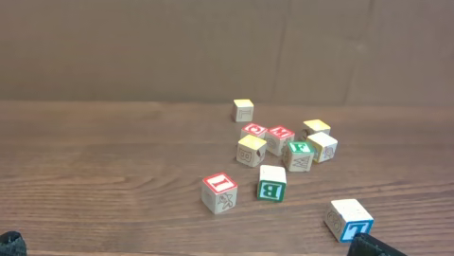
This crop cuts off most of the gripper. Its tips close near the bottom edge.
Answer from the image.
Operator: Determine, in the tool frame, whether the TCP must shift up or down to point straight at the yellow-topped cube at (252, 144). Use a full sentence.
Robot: In the gripper's own frame, pointing straight at the yellow-topped cube at (252, 144) requires the gripper to move down.
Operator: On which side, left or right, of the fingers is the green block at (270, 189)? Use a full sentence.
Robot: For alignment with the green block at (270, 189), the direction of travel is right.
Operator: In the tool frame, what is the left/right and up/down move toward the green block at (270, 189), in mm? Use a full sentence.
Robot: To line the gripper up with the green block at (270, 189) in its own frame, it should move 102 millimeters right and 134 millimeters down.
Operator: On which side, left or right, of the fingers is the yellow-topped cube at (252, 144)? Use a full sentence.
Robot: For alignment with the yellow-topped cube at (252, 144), the direction of travel is right.
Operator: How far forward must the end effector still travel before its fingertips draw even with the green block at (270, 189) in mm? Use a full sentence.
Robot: Projected onto the approach axis, the distance from the fingertips to the green block at (270, 189) comes to 224 millimeters.
